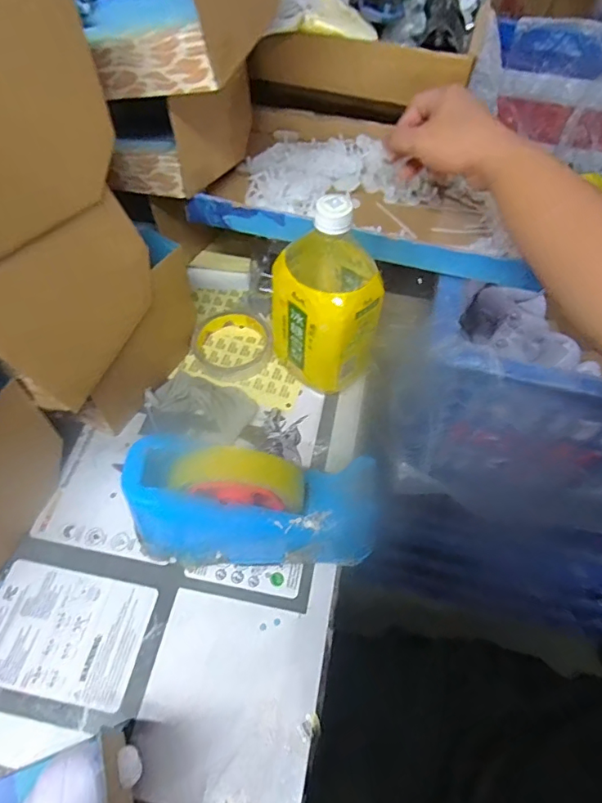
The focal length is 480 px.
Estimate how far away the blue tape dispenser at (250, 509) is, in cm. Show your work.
Edges: (122, 492), (378, 520)
Actual size ≈ 20.5 cm
Size in the image = √((378 − 122)² + (520 − 492)²) = 258 px
Distance = focal length × actual size ÷ size in the image = 480 × 20.5 ÷ 258 = 38.1 cm
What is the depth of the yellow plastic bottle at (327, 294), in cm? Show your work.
Edges: (328, 194), (327, 394)
Actual size ≈ 18.9 cm
Size in the image = √((328 − 327)² + (394 − 194)²) = 200 px
Distance = focal length × actual size ÷ size in the image = 480 × 18.9 ÷ 200 = 45.4 cm
